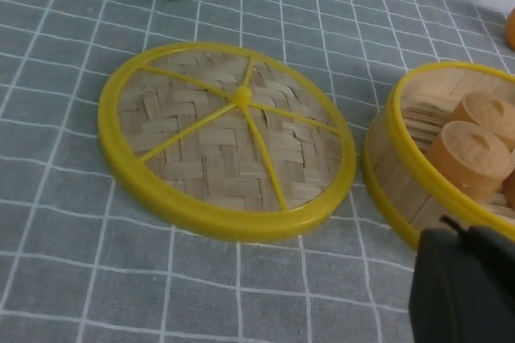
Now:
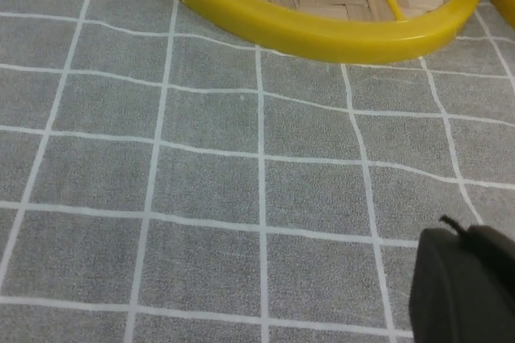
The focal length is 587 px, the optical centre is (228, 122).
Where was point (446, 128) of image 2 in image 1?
[307, 306]
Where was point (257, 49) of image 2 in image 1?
[172, 229]
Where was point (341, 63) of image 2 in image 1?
[237, 242]
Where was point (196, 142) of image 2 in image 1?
[114, 320]
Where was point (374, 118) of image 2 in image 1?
[255, 295]
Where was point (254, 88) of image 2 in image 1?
[165, 269]
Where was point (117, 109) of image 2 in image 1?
[55, 290]
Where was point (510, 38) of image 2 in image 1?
[372, 218]
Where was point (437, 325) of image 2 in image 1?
on the gripper
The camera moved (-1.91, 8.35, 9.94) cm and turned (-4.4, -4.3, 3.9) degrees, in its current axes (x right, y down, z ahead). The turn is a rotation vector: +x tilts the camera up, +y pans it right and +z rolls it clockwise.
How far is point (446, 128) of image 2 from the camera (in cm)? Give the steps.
Match in image 1: (307, 306)
Lens distortion: small
Corrected for the turn = (307, 306) rotated by (4.4, 4.3, -3.9) degrees = (361, 253)
Disparity in y = 253 - 128 = 125 px
Pixels from centre = 253 - 122 = 131 px
Depth = (focal length · move down - pixels from centre · move ahead) / disparity = (587 · 8.35 - 131 · 9.94) / 125 = (4901.45 - 1302.14) / 125 = 3599.31 / 125 = 28.8 cm
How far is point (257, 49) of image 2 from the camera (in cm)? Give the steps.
Match in image 1: (172, 229)
Lens distortion: small
Corrected for the turn = (172, 229) rotated by (4.4, 4.3, -3.9) degrees = (222, 185)
Disparity in y = 185 - 49 = 136 px
Pixels from centre = 185 - 122 = 63 px
Depth = (focal length · move down - pixels from centre · move ahead) / disparity = (587 · 8.35 - 63 · 9.94) / 136 = (4901.45 - 626.22) / 136 = 4275.23 / 136 = 31.4 cm
